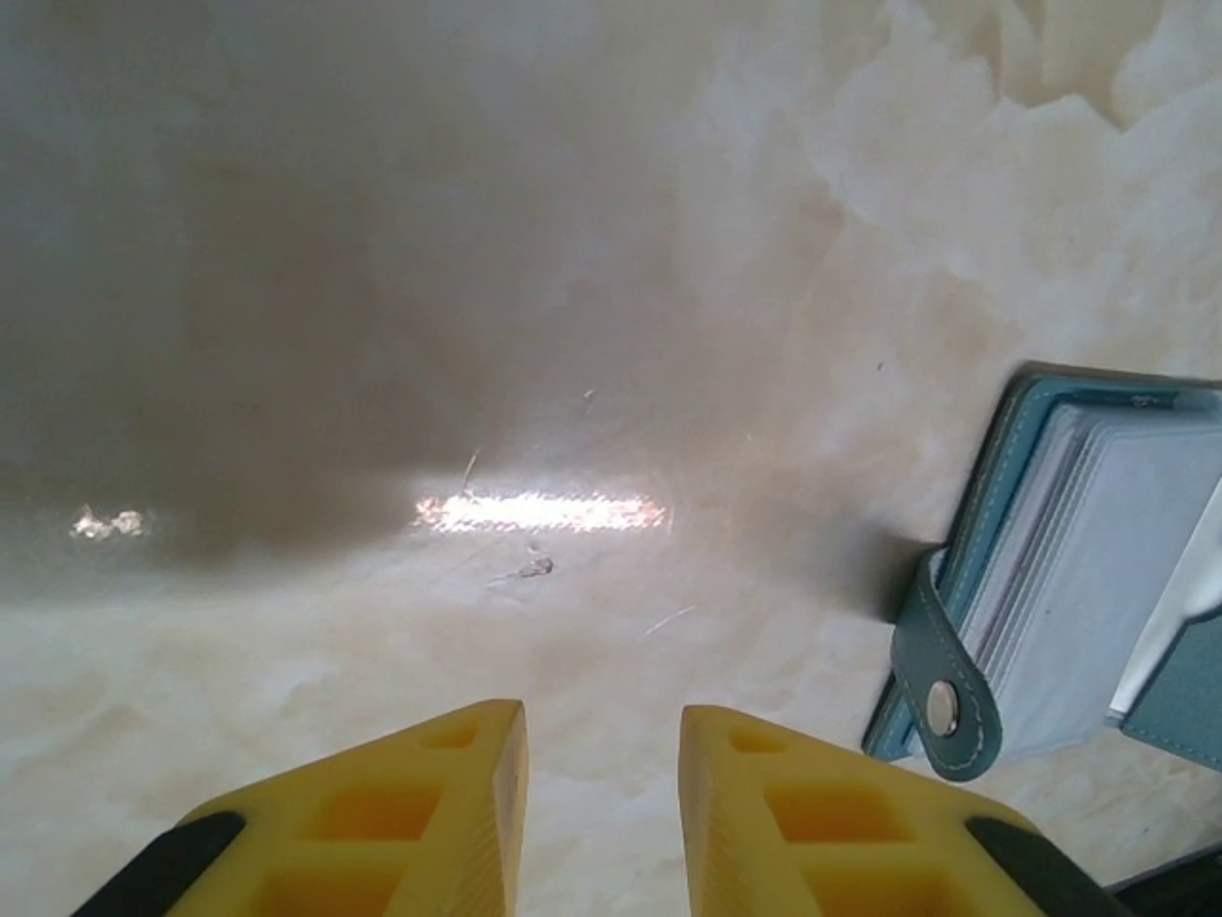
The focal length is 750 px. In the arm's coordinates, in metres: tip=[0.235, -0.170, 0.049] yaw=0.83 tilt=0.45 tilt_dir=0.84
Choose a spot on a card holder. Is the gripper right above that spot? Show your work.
Card holder: at (969, 658)
Spot straight below the gripper: (504, 582)
Error right in the picture: about 0.073 m
Error up in the picture: about -0.017 m
Picture right, in the arm's axes = (cos(yaw), sin(yaw)) = (cos(0.83), sin(0.83)) = (0.675, 0.738)
Picture up, in the arm's axes = (-sin(yaw), cos(yaw)) = (-0.738, 0.675)
Move = error right * picture right + error up * picture up = 0.073 * (0.675, 0.738) + (-0.017) * (-0.738, 0.675) = (0.062, 0.042) m
New position = tip + move = (0.235, -0.170) + (0.062, 0.042) = (0.297, -0.128) m
Distance to move = sqrt(0.062^2 + 0.042^2) = 0.075 m
Lined up (within 0.02 m)? 0.075 >= 0.02, so no
